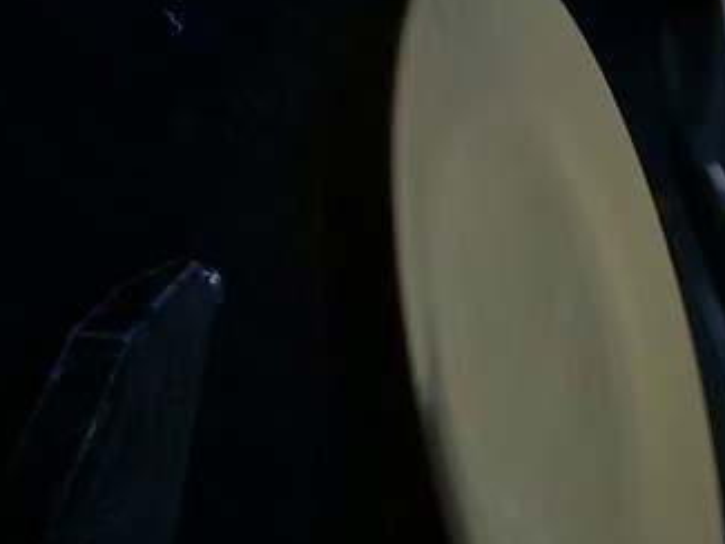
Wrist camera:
Please estimate how far the point at (123, 317) lies from the plate at pixel (552, 353). Report lengths in centimetres. Just the number. Answer: 15.3
checking depth order, the point at (520, 402) or the plate at pixel (552, 353) nearer the camera? Answer: point at (520, 402)
Tell me how far it is between the point at (511, 137) and the point at (520, 402). Report lengths in centimetres. Just the number. Answer: 7.5
